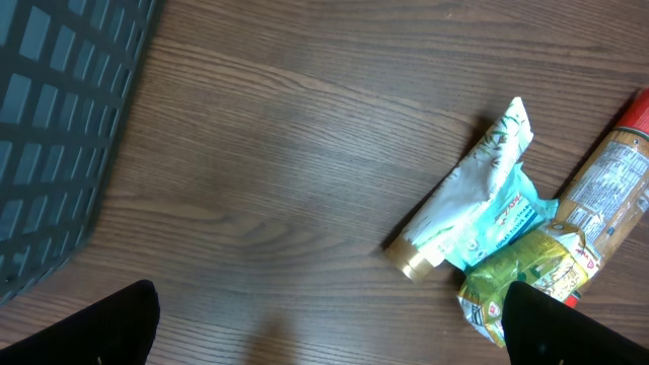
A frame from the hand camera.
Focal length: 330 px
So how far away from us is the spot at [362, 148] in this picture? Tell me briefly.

From the viewpoint of this photo, the spot at [362, 148] is 14.1 in away.

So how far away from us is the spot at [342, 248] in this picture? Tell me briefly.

From the viewpoint of this photo, the spot at [342, 248] is 14.2 in away.

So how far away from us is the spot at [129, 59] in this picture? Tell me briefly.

From the viewpoint of this photo, the spot at [129, 59] is 11.2 in away.

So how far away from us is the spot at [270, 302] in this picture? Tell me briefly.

From the viewpoint of this photo, the spot at [270, 302] is 14.1 in away.

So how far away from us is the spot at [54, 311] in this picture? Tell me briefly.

From the viewpoint of this photo, the spot at [54, 311] is 13.4 in away.

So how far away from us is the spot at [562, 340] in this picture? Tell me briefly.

From the viewpoint of this photo, the spot at [562, 340] is 2.7 in away.

